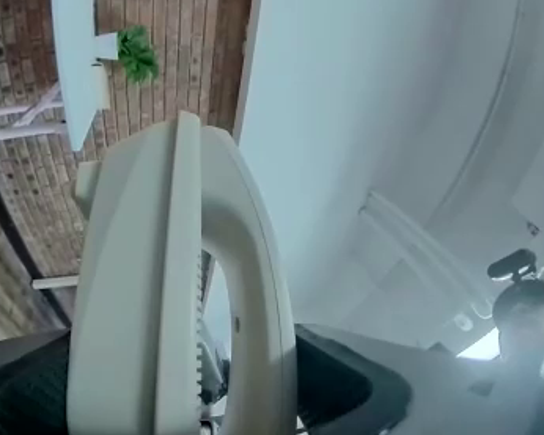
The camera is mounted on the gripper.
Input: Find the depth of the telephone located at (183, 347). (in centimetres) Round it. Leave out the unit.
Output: 7
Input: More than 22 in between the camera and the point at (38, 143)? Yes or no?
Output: Yes.
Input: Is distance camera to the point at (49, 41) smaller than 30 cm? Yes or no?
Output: No.
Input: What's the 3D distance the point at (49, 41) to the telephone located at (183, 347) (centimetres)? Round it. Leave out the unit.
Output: 121
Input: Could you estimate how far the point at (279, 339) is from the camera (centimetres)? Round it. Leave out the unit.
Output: 9
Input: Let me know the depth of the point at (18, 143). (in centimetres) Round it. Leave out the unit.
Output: 67
